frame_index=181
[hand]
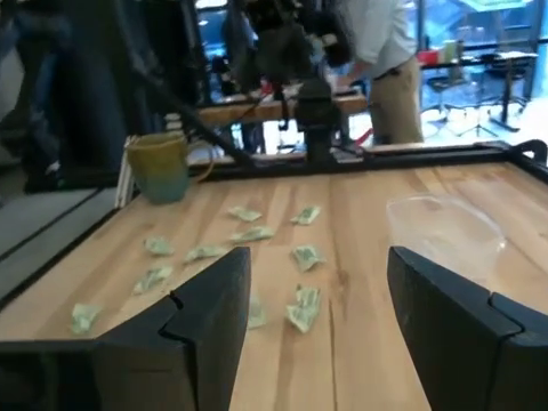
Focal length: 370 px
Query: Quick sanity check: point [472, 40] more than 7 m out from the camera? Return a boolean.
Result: False
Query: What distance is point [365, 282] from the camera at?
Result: 0.39 m
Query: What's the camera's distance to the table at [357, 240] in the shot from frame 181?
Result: 0.48 m
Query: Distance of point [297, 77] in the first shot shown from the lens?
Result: 0.44 m
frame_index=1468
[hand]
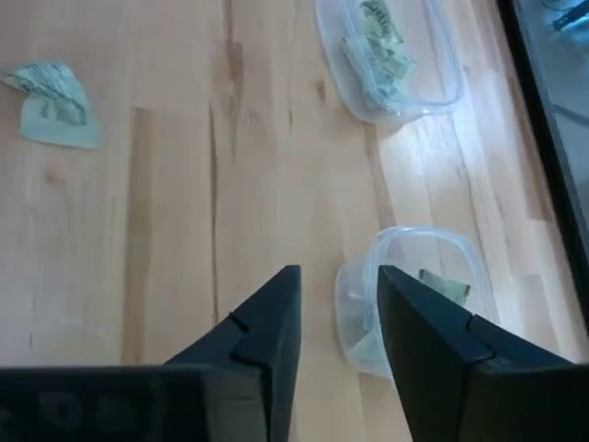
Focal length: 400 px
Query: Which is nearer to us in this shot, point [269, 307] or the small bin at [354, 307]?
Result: Point [269, 307]
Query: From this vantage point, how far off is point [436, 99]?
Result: 0.36 m
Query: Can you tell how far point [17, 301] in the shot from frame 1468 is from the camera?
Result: 0.17 m
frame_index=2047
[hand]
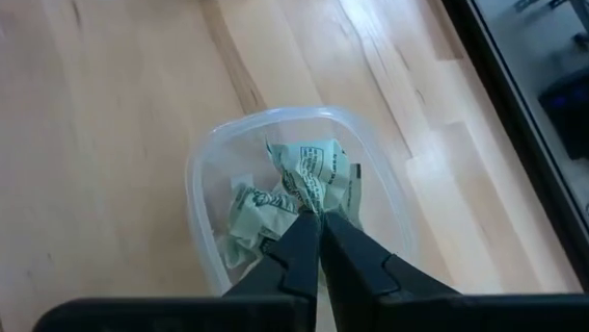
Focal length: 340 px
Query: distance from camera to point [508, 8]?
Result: 2.38 m
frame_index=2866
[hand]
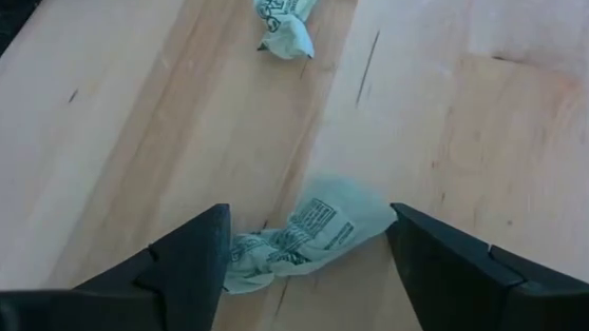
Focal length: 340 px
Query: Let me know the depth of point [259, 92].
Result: 0.13 m
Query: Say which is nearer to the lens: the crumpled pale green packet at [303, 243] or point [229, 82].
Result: The crumpled pale green packet at [303, 243]
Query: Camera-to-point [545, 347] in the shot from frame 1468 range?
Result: 0.33 m
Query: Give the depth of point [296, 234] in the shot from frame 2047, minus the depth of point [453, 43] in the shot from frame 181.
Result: -3.66 m
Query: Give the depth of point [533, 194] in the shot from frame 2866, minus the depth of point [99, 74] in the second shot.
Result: -0.11 m
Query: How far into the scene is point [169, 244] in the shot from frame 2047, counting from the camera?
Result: 0.15 m
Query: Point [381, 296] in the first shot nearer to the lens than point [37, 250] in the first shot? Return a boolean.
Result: True
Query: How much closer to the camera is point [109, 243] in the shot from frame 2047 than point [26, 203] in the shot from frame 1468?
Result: 0.05 m
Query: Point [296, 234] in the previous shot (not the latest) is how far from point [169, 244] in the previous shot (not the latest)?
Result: 0.09 m
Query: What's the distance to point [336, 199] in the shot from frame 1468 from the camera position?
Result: 0.27 m
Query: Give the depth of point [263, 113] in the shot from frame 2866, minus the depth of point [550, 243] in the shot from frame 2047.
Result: -0.15 m
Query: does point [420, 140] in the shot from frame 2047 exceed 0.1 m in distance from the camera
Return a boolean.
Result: True
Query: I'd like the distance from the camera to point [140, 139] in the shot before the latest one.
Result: 0.16 m
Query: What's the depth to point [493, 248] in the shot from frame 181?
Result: 0.36 m
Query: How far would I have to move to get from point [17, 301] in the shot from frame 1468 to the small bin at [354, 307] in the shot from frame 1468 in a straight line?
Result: 0.17 m
